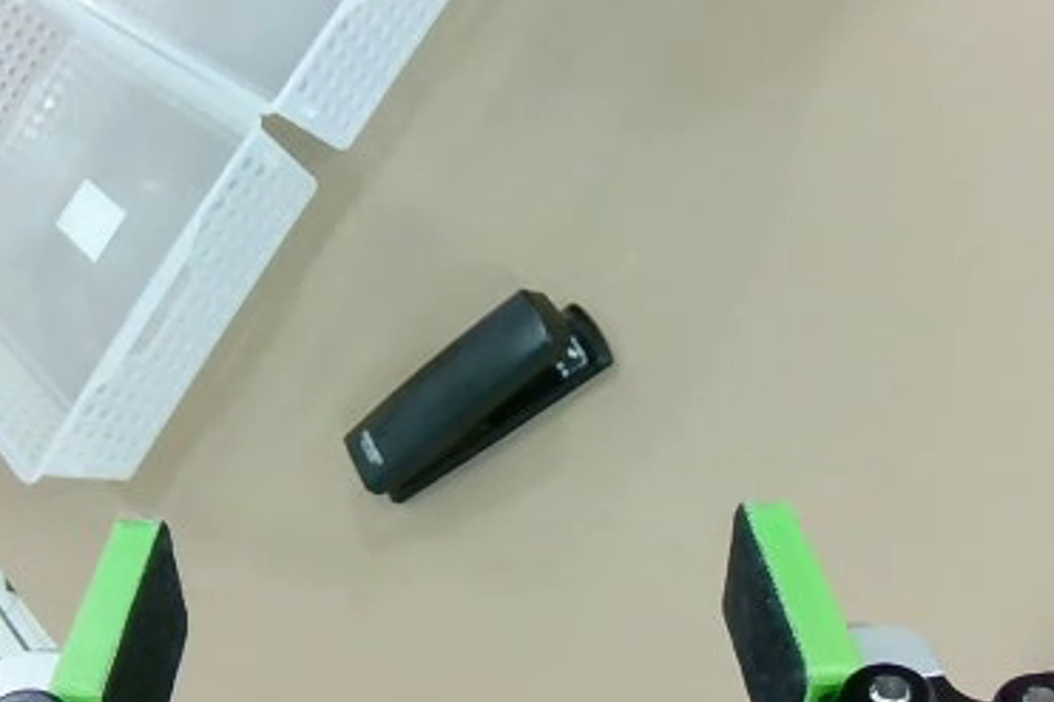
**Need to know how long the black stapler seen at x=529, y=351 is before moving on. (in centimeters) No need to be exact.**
12 centimeters

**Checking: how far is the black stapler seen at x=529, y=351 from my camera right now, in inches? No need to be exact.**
16 inches

